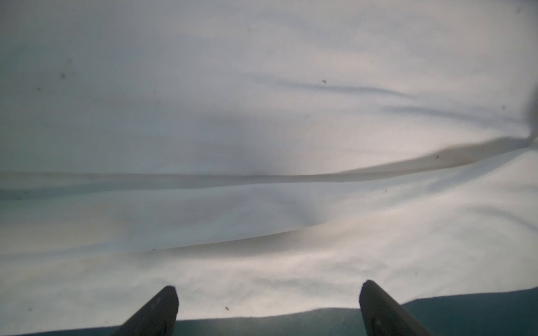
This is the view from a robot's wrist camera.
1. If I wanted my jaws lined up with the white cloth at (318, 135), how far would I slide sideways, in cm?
right: 3.8 cm
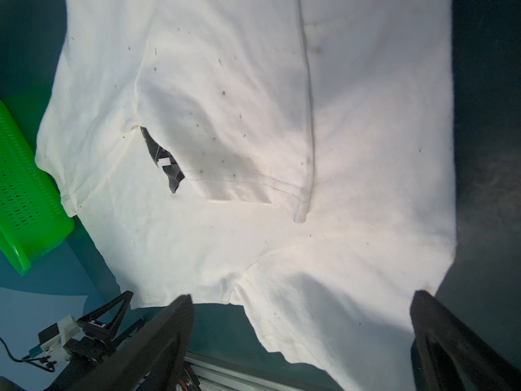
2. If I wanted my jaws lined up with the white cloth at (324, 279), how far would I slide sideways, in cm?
right: 2.6 cm
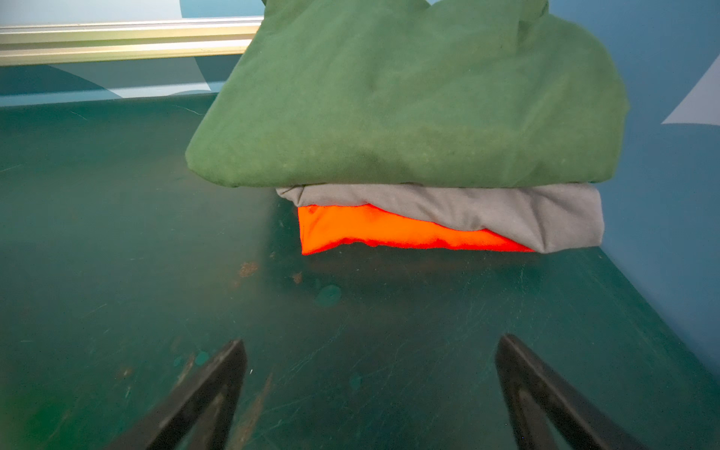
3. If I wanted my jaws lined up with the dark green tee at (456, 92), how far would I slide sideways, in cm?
right: 6.2 cm
